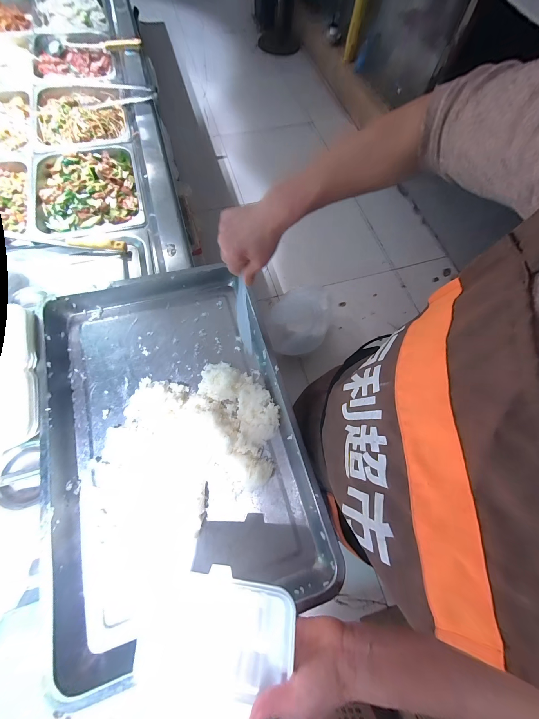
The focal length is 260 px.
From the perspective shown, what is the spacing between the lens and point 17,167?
0.75 metres

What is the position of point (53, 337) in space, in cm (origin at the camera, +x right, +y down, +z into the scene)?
(-41.2, -4.2, 49.2)

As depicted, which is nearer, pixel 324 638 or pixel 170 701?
pixel 324 638

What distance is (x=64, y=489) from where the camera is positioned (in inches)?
15.71

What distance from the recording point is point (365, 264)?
179.9 cm

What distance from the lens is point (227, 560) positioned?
39.0 cm

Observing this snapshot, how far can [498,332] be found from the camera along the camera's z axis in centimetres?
16.7

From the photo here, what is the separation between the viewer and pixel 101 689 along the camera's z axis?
0.31 m

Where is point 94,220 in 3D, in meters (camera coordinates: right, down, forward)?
(-0.450, -0.357, 0.661)

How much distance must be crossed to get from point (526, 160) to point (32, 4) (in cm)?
209.7

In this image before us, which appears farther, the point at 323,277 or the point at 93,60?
the point at 323,277

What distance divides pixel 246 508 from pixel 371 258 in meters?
1.81

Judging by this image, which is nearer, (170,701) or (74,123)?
(170,701)

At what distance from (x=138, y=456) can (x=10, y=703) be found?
1.82m

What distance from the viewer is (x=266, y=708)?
10.26 inches

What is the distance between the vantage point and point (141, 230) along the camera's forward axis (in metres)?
0.66

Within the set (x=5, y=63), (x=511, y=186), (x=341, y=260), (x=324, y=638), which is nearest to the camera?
(x=511, y=186)

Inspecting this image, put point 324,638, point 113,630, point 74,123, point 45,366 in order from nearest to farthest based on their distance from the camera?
point 324,638 → point 113,630 → point 45,366 → point 74,123

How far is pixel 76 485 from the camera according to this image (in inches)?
16.38

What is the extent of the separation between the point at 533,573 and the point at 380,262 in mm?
1904

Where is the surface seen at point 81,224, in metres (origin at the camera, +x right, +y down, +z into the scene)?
(-0.483, -0.346, 0.661)

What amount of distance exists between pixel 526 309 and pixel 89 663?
606 millimetres

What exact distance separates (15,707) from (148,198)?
219.3 centimetres
